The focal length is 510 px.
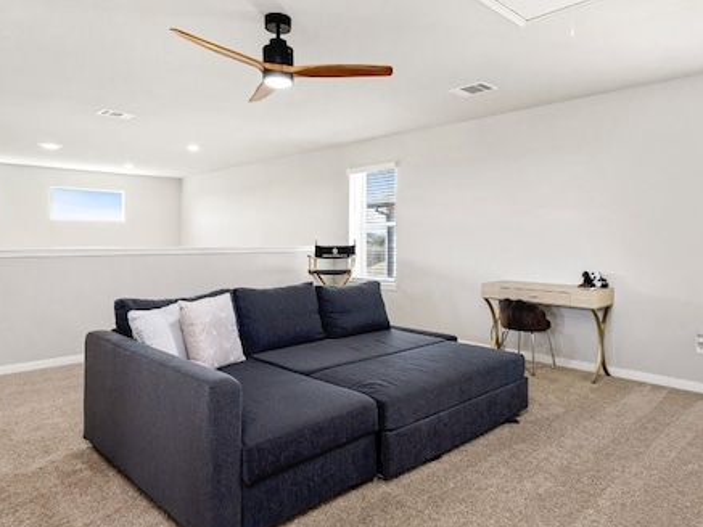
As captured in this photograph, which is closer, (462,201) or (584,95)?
(584,95)

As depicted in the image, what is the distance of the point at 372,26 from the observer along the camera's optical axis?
3047 mm

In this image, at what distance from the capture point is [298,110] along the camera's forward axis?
5.07 metres

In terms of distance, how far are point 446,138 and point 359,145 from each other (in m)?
1.40

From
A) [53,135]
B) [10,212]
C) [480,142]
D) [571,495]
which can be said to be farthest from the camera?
[10,212]

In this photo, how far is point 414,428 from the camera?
8.52 feet

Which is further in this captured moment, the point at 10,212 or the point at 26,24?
the point at 10,212

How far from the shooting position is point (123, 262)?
17.4 ft

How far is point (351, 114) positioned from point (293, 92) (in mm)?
873

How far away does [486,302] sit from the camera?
5.15m

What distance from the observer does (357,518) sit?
2.21 meters

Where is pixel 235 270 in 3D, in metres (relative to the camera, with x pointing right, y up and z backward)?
(-1.32, -0.07, -6.06)

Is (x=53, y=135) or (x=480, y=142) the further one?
(x=53, y=135)

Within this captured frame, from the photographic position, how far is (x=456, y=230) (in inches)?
216

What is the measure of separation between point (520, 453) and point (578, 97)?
126 inches

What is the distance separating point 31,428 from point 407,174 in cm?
425

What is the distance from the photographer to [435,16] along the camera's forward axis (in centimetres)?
288

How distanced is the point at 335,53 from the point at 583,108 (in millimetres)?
2362

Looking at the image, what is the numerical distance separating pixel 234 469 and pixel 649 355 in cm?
354

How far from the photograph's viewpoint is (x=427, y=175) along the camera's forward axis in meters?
5.77

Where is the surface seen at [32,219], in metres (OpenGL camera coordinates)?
(-5.20, 0.75, -8.88)

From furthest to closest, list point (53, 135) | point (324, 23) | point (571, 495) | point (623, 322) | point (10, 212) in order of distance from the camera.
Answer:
point (10, 212) > point (53, 135) > point (623, 322) > point (324, 23) > point (571, 495)

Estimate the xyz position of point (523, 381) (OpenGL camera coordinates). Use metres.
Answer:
(1.16, -0.79, -3.35)
